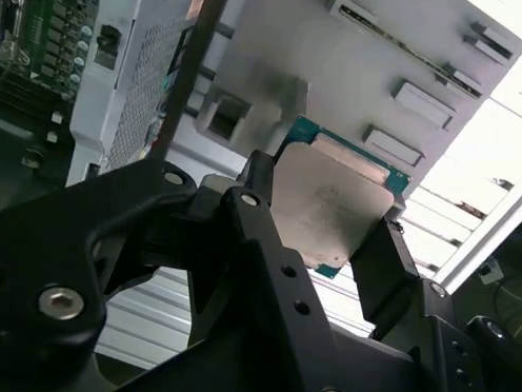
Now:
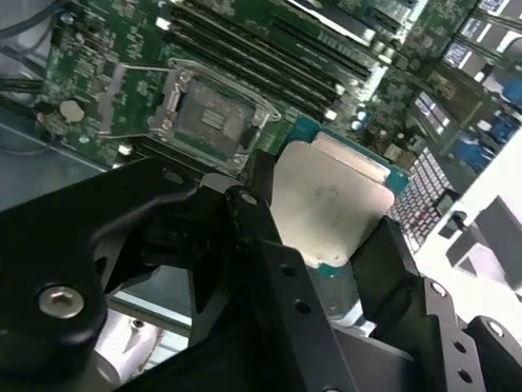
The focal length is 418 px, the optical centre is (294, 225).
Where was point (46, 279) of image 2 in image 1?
on the gripper
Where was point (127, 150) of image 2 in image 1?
out of view
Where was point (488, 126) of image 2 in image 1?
out of view
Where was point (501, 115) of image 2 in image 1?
out of view
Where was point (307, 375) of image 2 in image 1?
on the gripper
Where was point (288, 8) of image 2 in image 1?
out of view
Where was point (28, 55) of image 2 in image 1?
out of view
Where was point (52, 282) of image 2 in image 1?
on the gripper
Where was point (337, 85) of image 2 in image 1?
out of view
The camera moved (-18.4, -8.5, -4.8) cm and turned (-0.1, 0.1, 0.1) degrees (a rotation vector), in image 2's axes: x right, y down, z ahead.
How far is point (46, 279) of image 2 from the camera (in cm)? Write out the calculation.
In image 1: it moves with the camera, so can't triangulate
Depth ≈ 6.3 cm
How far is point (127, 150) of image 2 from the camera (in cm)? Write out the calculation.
In image 1: out of view, so can't triangulate
Depth ≈ 36.8 cm
